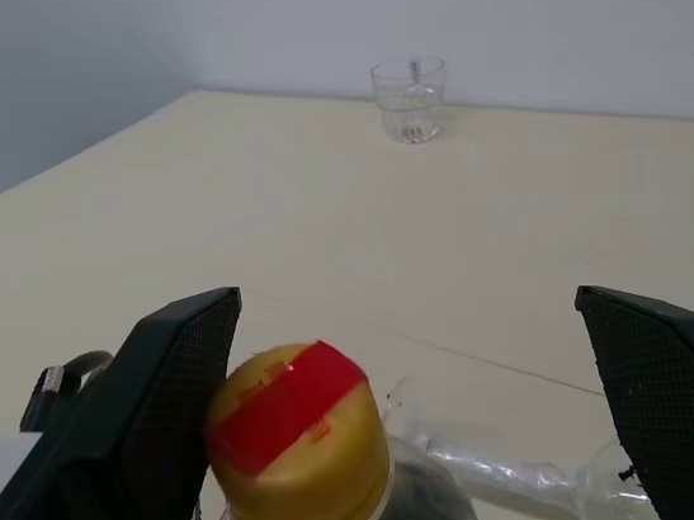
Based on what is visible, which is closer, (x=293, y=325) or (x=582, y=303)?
(x=582, y=303)

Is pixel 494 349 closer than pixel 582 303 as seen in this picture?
No

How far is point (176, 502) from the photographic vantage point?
66mm

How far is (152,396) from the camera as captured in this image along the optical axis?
6.2 cm

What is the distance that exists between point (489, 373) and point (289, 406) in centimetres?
25.6

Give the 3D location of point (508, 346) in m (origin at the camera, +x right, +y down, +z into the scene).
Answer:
(0.104, 0.056, 0.322)

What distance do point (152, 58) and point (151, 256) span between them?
50.2 cm

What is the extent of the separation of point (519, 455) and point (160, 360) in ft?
0.801

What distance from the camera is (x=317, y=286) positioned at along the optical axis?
39.4 centimetres

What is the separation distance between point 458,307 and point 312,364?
0.286 metres

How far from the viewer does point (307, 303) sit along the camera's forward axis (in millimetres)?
380

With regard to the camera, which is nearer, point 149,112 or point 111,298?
point 111,298

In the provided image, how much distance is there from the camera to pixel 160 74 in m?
0.824

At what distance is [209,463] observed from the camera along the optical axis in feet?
0.249

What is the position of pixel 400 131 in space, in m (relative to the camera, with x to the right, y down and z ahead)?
(0.059, -0.143, 0.556)

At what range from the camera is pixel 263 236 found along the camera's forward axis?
1.504ft

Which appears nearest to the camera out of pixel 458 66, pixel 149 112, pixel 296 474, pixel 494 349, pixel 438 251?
pixel 296 474

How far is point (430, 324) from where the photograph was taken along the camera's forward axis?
0.347m

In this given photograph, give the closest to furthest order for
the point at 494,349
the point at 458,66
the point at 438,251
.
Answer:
the point at 494,349, the point at 438,251, the point at 458,66

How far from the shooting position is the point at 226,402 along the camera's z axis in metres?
0.076

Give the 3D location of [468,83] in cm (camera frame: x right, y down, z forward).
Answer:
(14.6, -21.3, 59.8)

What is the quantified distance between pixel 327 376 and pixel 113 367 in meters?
0.031
